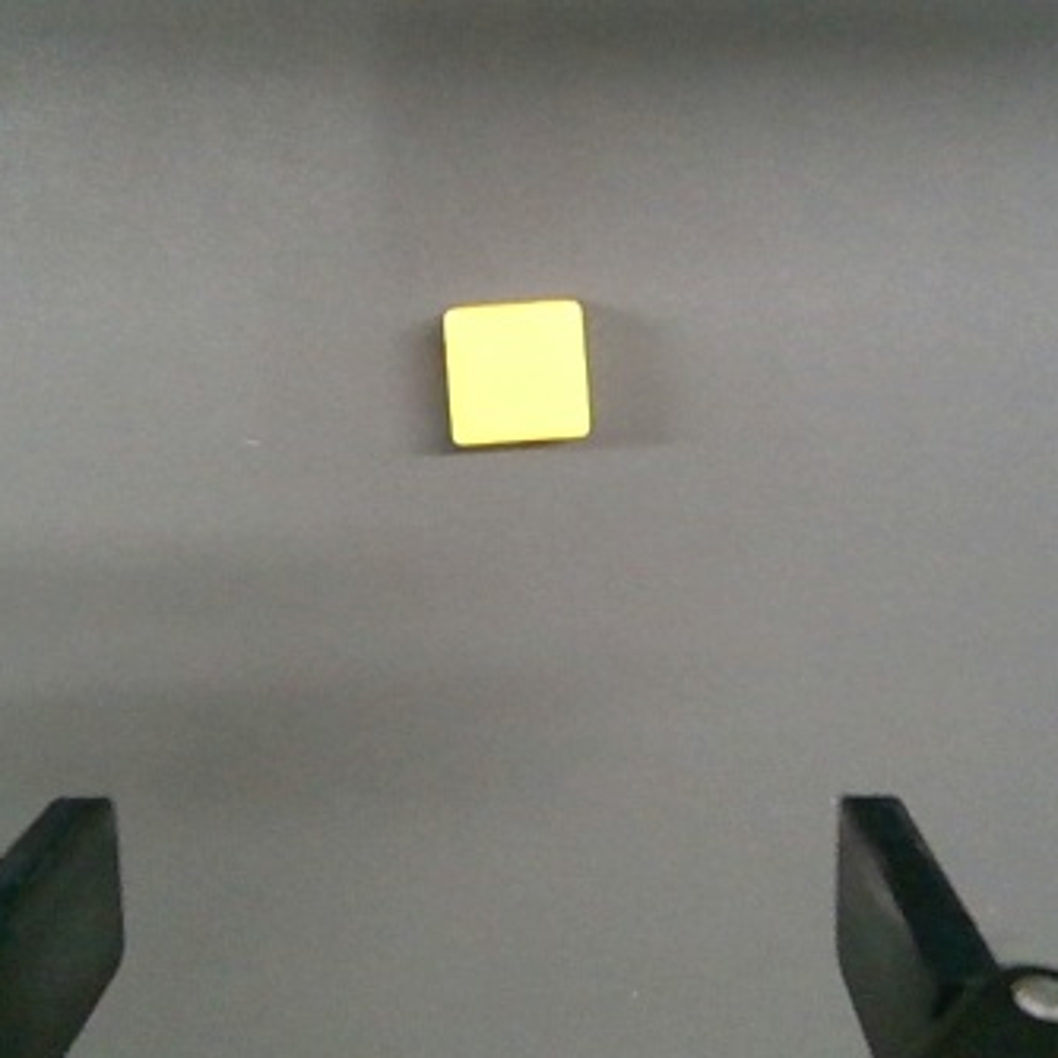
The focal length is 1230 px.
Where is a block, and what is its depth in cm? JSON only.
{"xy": [514, 353], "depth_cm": 44.7}
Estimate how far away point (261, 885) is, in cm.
52.2
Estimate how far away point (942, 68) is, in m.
0.485
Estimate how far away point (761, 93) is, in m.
0.487
